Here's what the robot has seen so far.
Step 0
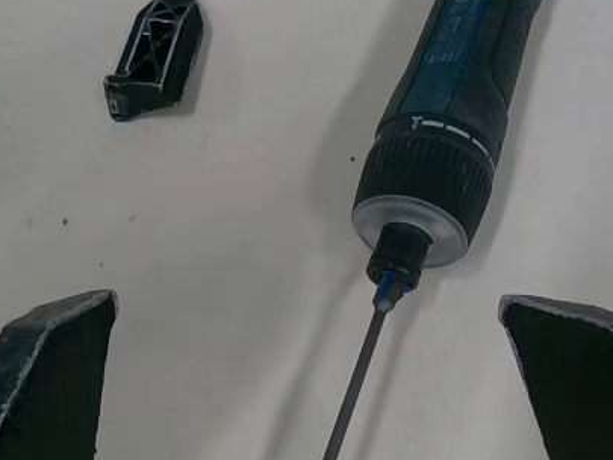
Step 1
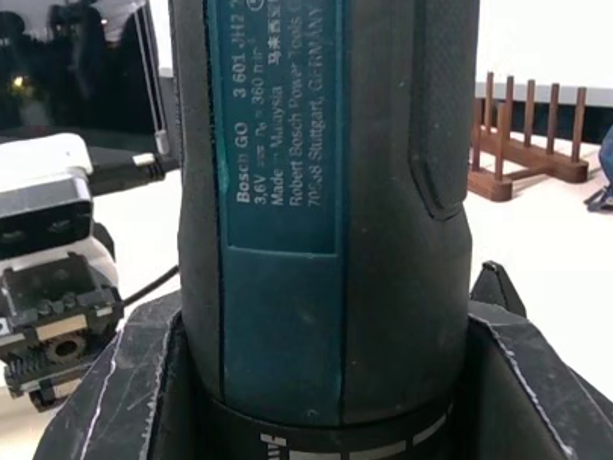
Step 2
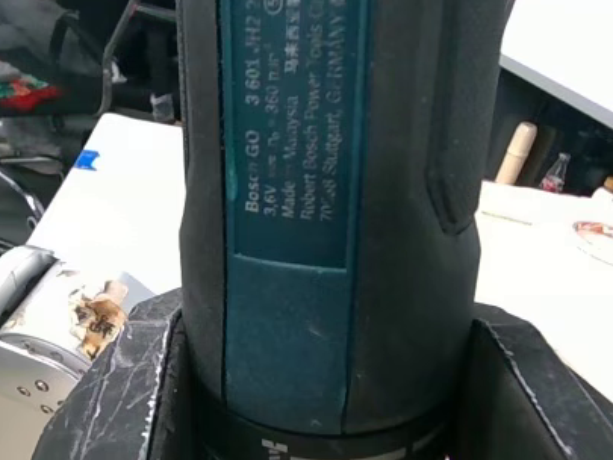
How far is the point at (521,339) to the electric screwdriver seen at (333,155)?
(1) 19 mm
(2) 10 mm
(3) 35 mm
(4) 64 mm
3
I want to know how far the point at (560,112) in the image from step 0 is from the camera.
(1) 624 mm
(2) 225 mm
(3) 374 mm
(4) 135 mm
2
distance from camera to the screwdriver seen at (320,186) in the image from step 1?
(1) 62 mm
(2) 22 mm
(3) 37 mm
1
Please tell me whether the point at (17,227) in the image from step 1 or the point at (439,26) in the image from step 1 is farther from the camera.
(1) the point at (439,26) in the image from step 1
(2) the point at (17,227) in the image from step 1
2
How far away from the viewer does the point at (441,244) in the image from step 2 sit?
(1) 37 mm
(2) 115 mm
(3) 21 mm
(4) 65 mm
4
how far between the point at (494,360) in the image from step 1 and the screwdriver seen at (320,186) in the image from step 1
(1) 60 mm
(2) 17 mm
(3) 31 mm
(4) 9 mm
3
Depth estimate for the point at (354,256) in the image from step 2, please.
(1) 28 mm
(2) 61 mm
2
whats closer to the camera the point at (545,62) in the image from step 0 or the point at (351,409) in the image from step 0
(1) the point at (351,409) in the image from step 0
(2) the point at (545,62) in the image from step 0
1
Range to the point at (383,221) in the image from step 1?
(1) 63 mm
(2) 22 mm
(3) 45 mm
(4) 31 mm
1
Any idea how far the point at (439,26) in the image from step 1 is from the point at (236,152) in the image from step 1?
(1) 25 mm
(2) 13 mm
1
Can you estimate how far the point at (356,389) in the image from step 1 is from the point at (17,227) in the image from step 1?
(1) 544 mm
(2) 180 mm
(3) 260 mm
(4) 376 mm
2
